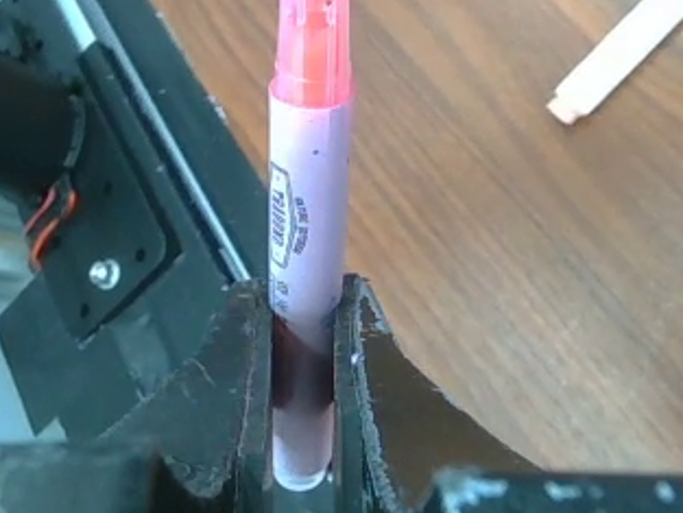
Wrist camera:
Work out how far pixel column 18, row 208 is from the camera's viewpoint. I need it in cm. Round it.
41cm
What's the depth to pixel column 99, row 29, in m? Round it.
0.43m
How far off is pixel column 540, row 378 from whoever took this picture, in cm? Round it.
29cm
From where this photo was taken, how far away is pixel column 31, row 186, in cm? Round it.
39cm
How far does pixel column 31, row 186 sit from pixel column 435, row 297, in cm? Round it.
20cm
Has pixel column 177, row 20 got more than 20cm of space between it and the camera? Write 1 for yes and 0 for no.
1
